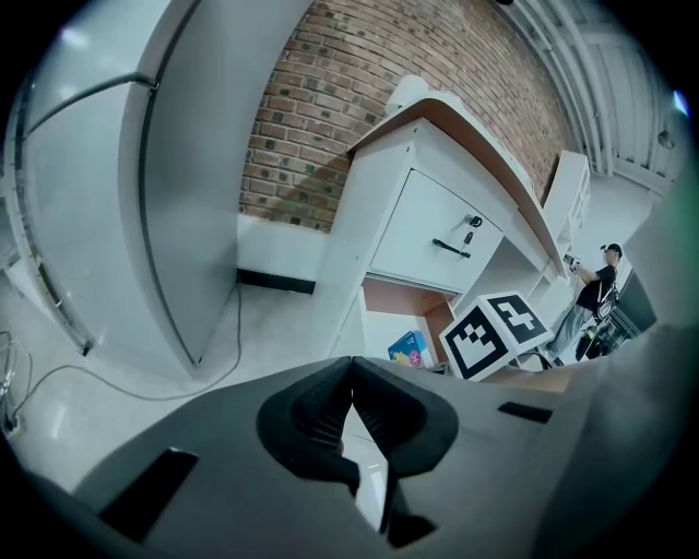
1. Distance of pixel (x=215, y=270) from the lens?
approximately 513 millimetres
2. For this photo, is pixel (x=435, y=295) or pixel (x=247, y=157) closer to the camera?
pixel (x=435, y=295)
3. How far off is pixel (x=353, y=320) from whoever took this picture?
approximately 352 millimetres
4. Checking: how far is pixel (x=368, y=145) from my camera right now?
approximately 429 millimetres
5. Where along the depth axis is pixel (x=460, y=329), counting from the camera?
approximately 125 millimetres
